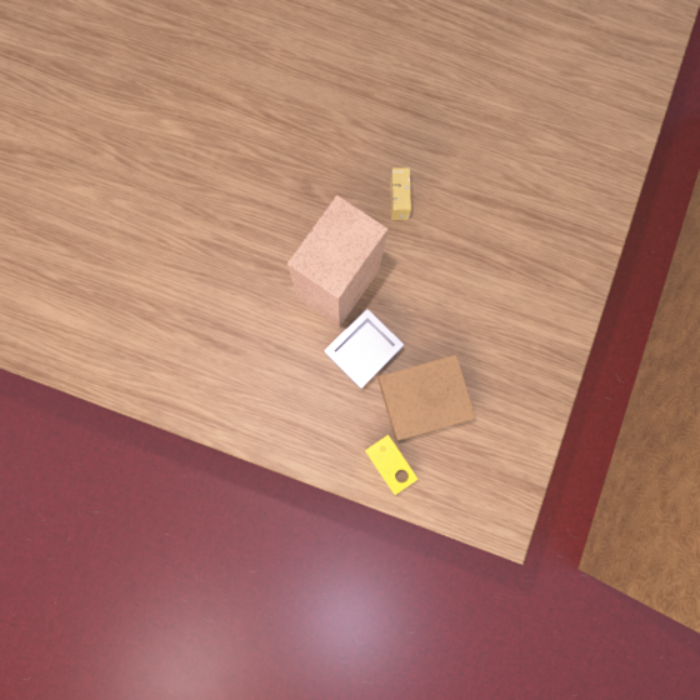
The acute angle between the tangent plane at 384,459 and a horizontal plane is 1 deg.
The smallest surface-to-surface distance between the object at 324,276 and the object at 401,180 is 7.3 cm.
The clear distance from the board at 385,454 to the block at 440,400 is 0.5 cm.
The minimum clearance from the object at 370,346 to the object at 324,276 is 1.4 cm.
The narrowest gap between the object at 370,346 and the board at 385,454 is 7.3 cm.
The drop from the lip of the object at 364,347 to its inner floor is 2.9 cm.
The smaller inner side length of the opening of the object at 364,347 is 5.4 cm.
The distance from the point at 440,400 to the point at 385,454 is 10.4 cm.
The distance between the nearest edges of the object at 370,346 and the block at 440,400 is 0.6 cm.
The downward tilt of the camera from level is 82 deg.
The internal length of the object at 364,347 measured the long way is 6.6 cm.
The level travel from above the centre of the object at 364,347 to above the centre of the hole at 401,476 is 17.9 cm.
